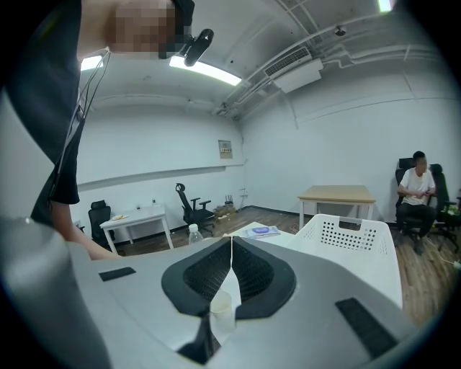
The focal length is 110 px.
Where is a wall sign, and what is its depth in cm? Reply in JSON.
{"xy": [225, 150], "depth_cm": 314.3}
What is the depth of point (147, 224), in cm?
198.0
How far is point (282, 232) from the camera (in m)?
0.62
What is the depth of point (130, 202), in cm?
180.9
